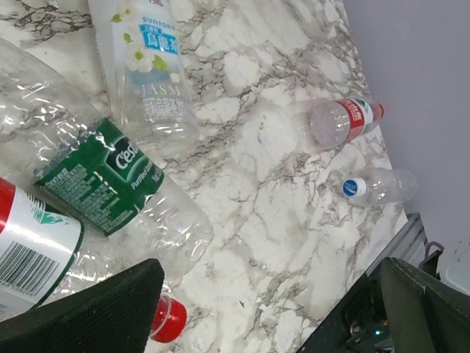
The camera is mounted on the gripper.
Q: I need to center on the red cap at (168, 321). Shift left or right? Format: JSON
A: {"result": "left"}
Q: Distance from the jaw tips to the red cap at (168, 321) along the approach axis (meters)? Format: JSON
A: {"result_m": 0.04}
